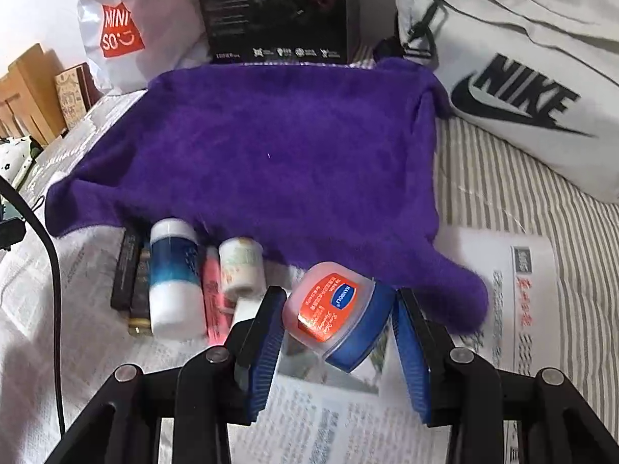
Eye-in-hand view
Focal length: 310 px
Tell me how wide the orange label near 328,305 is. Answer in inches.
0.6 inches
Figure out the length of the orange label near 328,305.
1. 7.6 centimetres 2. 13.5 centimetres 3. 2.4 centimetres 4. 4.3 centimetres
3
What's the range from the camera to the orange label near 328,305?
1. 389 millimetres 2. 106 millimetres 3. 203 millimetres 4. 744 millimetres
2
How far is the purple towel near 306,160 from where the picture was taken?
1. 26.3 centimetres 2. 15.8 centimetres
1
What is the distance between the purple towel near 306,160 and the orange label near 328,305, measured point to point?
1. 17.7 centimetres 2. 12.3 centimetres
1
